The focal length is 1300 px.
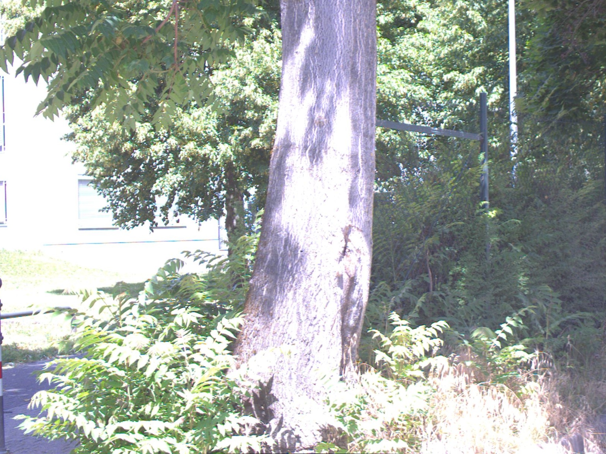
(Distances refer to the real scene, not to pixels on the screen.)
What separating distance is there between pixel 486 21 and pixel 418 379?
1484cm

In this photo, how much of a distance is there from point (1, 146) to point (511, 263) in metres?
31.6

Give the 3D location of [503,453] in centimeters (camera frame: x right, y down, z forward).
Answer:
(101, 113, 651)

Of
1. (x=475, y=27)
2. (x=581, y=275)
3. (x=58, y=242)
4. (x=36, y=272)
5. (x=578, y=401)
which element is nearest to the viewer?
(x=578, y=401)

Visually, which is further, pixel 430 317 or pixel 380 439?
pixel 430 317

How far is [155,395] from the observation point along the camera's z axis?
6182mm

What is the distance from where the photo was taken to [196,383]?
248 inches

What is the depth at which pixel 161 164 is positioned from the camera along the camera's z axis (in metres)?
22.2

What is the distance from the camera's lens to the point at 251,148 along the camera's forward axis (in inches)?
824

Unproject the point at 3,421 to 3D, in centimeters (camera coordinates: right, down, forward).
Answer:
(-207, 134, 896)

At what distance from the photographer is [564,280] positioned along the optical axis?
33.2 feet

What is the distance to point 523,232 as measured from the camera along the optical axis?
30.4 ft

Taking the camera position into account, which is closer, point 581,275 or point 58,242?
point 581,275

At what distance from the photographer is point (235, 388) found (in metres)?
5.80

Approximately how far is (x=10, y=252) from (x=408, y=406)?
101 ft

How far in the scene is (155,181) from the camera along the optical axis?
864 inches

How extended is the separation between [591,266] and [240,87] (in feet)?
36.8

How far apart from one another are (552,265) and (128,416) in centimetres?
463

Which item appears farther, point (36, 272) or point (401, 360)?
point (36, 272)

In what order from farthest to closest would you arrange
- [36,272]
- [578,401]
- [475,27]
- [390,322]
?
1. [36,272]
2. [475,27]
3. [578,401]
4. [390,322]

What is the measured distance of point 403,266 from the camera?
8393mm

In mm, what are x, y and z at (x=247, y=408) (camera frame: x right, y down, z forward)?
(-254, 823, 5938)

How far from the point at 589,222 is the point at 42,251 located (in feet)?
90.9
